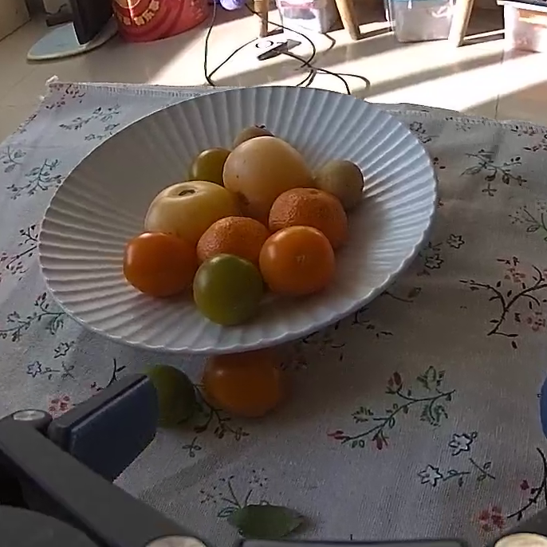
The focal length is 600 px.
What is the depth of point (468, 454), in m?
0.218
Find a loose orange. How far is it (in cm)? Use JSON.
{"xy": [243, 383], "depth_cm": 23.5}
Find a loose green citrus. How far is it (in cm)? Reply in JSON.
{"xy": [173, 391], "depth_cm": 23.7}
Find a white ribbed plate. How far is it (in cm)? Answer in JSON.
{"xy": [403, 170], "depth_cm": 30.9}
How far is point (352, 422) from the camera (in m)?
0.236
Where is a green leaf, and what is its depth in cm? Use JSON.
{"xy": [265, 521], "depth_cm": 20.7}
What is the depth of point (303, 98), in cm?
36.6
